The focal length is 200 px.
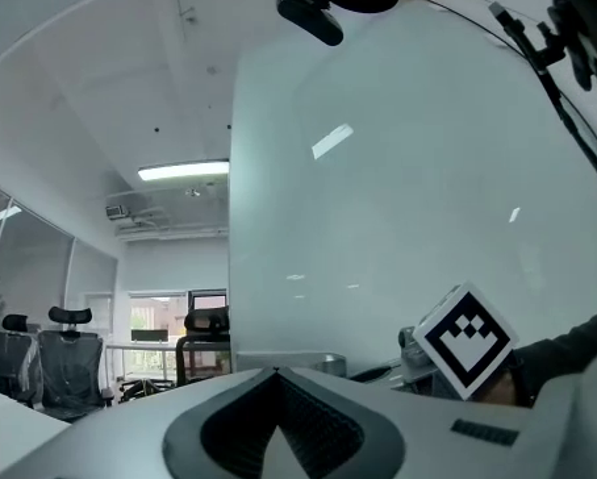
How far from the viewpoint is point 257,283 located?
0.363 m

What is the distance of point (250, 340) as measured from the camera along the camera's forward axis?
1.078 feet

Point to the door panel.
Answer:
[380, 201]

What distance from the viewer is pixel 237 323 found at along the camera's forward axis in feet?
1.121

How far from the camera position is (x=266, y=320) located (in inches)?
13.46

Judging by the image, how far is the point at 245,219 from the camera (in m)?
0.405

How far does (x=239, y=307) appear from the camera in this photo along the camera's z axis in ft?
1.155

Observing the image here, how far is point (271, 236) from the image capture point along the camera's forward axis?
38.7cm
